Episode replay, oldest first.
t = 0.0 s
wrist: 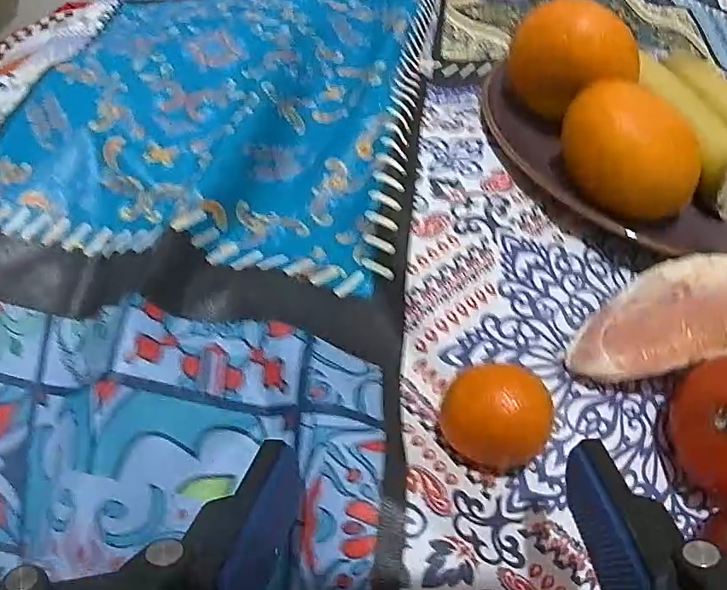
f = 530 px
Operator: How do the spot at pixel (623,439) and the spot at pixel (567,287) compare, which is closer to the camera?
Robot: the spot at pixel (623,439)
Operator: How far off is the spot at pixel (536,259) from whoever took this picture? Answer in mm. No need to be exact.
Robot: ~198 mm
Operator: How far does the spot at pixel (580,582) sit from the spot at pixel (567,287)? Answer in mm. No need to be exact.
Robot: ~110 mm
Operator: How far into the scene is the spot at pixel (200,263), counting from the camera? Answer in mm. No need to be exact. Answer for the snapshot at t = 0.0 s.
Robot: ~185 mm
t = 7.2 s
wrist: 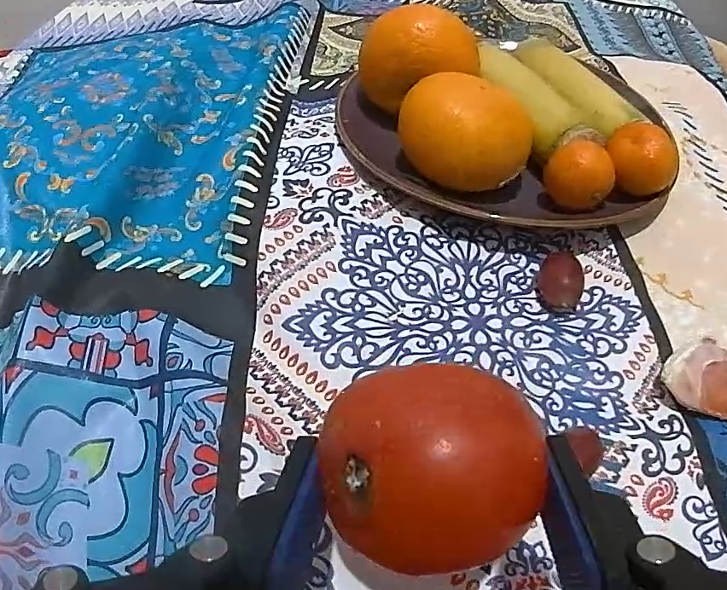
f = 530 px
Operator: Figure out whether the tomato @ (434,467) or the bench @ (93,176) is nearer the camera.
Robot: the tomato
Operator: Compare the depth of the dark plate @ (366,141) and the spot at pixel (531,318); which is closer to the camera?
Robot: the spot at pixel (531,318)
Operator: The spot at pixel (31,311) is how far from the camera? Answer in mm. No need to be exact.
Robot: ~174 mm
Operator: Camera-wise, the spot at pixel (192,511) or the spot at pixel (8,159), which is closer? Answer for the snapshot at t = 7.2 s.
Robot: the spot at pixel (192,511)
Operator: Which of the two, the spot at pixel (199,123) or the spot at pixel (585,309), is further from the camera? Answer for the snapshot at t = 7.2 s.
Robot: the spot at pixel (199,123)
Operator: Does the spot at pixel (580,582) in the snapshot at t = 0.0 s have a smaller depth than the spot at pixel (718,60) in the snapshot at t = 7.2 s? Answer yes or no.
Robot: yes
